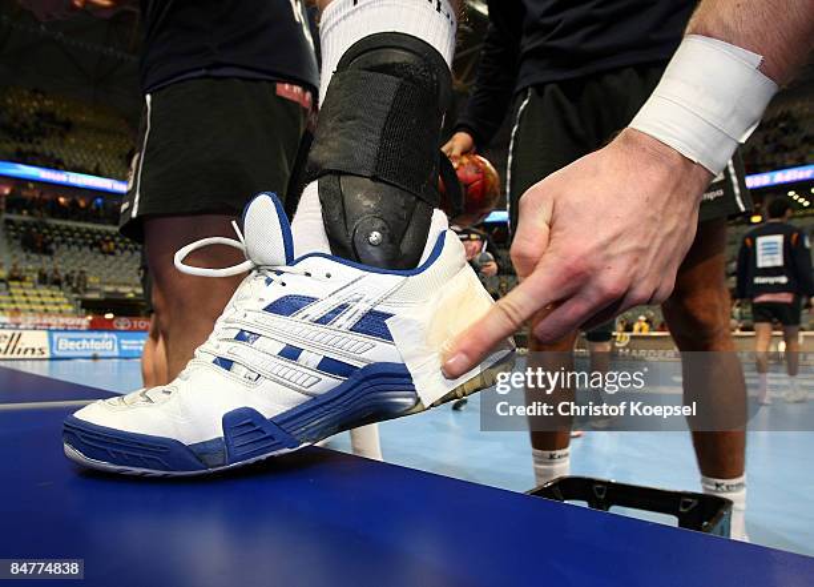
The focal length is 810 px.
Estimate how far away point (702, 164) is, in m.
0.427
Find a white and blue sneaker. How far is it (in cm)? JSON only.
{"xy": [294, 358], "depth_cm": 54.4}
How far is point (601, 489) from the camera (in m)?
0.736
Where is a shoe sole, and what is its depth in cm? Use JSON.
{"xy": [286, 439], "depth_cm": 55.0}
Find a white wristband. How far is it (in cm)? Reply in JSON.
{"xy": [706, 101], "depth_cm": 42.2}
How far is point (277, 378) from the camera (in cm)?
54.4
